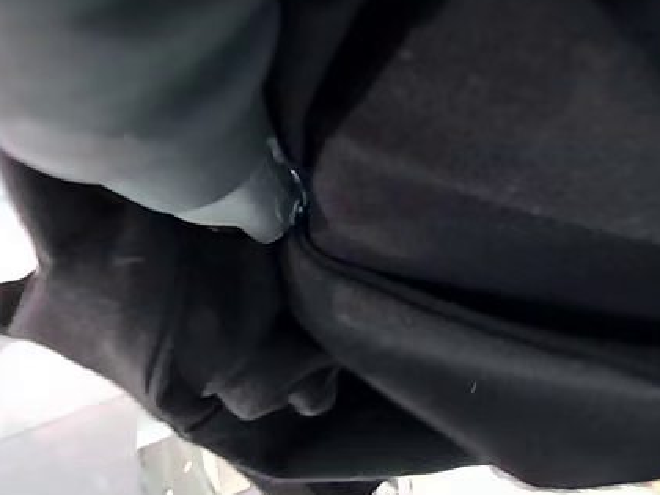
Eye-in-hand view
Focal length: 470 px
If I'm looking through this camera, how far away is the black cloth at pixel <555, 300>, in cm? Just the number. 7.7
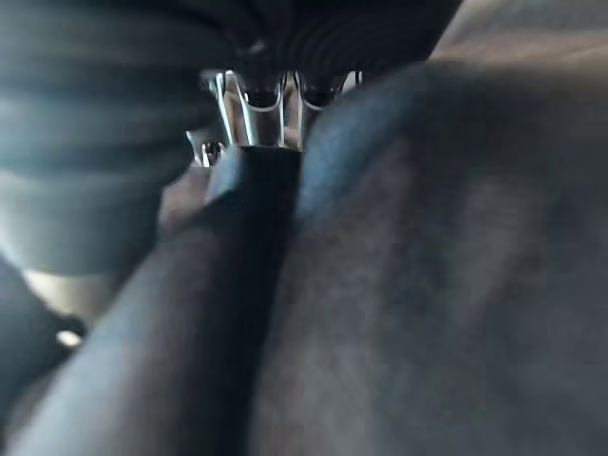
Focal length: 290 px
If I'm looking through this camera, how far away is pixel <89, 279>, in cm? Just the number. 6.4
